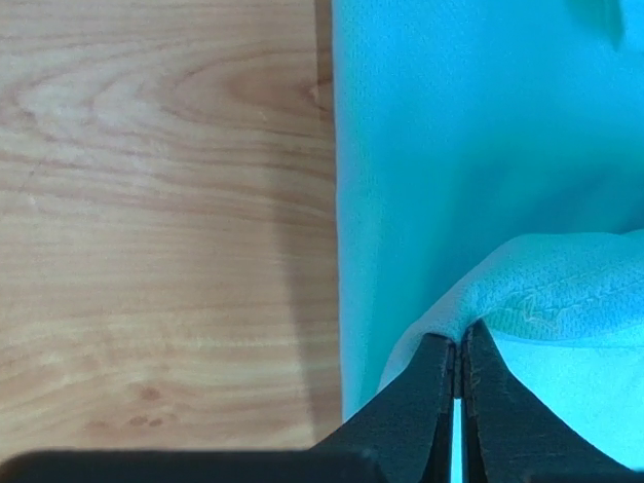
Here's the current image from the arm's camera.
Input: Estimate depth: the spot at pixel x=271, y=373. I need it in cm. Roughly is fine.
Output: 23 cm
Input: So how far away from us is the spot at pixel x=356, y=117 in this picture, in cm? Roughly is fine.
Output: 19 cm
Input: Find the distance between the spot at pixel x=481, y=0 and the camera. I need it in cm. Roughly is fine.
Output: 18 cm
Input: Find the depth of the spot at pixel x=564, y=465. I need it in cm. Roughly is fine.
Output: 3 cm
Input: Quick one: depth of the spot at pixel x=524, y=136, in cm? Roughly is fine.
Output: 20 cm
